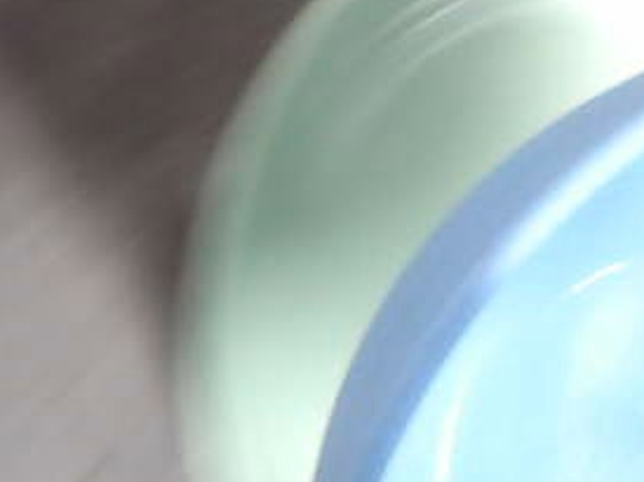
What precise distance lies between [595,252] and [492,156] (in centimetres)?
10.1

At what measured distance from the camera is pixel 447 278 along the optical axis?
4.00 inches

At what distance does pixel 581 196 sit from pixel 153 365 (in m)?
0.160

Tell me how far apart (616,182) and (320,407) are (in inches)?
4.42

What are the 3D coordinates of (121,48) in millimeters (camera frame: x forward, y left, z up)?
(231, 43, 41)

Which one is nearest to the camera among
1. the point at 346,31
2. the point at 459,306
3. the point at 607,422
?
the point at 459,306

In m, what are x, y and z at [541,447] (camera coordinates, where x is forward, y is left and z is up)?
(0.163, -0.034, -0.032)

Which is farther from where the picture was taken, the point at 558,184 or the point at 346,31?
the point at 346,31

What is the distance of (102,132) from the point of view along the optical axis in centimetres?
23.0

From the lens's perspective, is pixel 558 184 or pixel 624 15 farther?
pixel 624 15

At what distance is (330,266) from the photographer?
0.794ft

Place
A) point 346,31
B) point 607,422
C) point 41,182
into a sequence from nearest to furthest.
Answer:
point 607,422 < point 41,182 < point 346,31

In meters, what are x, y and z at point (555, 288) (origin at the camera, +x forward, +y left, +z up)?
(0.159, -0.035, -0.007)

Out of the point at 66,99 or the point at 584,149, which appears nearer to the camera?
the point at 584,149

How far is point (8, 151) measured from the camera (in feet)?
0.736

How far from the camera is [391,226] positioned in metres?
0.249

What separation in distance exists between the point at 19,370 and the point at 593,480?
12.3 centimetres

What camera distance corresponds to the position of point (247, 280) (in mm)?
232

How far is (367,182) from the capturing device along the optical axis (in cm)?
24.9

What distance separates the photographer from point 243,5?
0.240 metres

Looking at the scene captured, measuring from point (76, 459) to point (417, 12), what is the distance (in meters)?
0.128

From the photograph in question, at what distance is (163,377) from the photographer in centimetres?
23.7

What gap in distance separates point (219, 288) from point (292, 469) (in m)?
0.046
